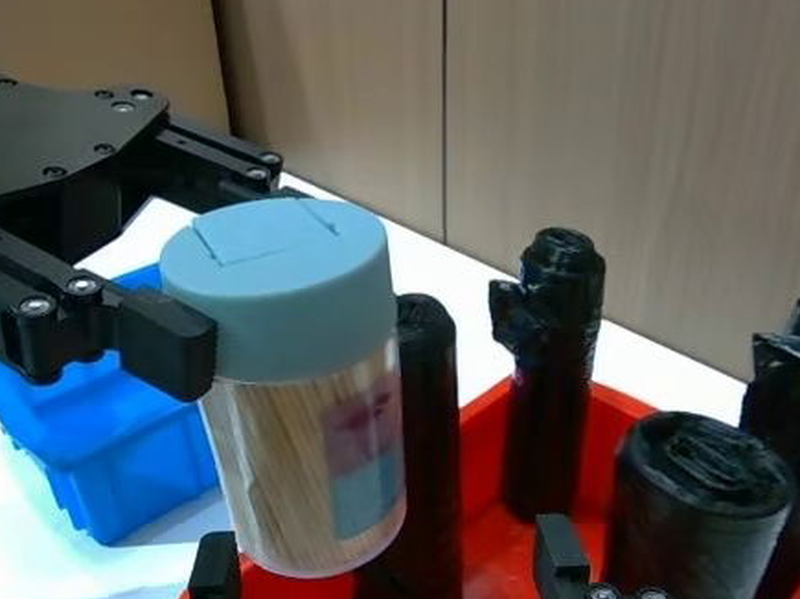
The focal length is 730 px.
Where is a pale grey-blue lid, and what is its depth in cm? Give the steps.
Pixel: (289, 272)
Endpoints: (185, 302), (391, 274)
Span in pixels = sqrt((391 - 185)^2 + (302 - 274)^2) = 208 px
Real span ≈ 4.2 cm
Distance = focal length * real span / span in pixels = 730 * 4.2 / 208 = 14.7 cm
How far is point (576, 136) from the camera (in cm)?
55.2
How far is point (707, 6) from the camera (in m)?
0.440
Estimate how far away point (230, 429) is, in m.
0.154
